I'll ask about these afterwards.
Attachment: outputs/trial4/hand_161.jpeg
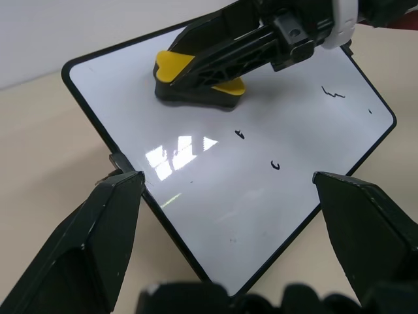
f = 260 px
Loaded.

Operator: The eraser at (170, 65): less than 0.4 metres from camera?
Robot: yes
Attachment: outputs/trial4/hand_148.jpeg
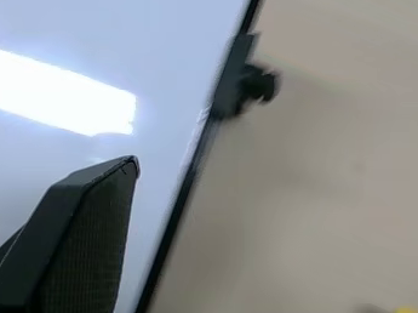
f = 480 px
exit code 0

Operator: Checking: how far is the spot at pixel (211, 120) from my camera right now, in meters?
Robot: 0.203 metres
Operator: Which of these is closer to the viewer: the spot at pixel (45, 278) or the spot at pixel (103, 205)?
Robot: the spot at pixel (45, 278)
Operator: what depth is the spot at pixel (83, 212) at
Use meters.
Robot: 0.076 metres
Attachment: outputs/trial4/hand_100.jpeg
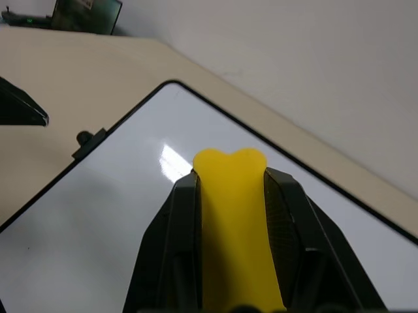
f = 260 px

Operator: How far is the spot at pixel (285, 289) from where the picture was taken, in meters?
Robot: 0.071 metres
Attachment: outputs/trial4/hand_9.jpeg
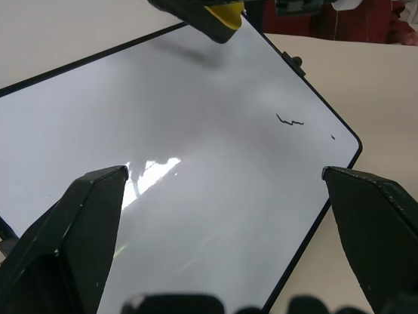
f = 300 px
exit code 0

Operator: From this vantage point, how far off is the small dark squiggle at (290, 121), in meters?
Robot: 0.276 metres
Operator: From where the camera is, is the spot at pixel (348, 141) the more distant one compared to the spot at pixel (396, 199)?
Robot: yes
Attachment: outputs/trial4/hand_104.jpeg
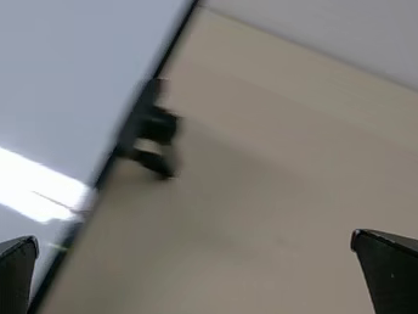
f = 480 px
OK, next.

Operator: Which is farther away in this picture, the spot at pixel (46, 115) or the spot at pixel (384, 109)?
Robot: the spot at pixel (384, 109)
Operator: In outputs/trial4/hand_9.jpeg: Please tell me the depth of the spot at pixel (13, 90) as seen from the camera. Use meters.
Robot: 0.167 metres
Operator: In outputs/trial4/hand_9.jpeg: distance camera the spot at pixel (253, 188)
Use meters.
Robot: 0.223 metres
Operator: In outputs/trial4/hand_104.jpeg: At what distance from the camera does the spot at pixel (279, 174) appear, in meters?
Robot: 0.309 metres
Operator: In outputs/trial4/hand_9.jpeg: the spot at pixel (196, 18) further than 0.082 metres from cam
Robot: yes
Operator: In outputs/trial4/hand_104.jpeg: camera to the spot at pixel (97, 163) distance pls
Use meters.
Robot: 0.179 metres
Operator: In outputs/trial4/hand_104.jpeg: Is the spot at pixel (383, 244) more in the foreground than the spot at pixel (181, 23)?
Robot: yes
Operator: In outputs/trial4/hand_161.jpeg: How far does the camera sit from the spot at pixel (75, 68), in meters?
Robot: 0.172 metres
